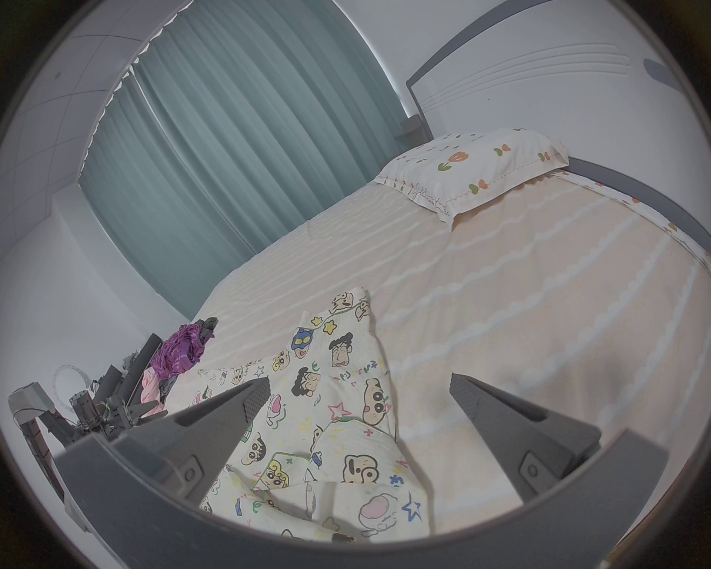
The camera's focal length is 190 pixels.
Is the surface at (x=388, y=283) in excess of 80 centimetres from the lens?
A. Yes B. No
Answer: B.
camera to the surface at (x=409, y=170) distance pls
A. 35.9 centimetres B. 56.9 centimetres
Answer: B.
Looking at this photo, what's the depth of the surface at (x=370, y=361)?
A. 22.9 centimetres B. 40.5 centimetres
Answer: A.
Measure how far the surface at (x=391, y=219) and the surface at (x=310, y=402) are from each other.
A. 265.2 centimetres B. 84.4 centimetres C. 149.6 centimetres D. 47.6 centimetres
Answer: D.
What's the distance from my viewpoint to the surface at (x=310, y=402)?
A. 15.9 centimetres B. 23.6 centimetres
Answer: B.
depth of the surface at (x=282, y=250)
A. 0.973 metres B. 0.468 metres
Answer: A.
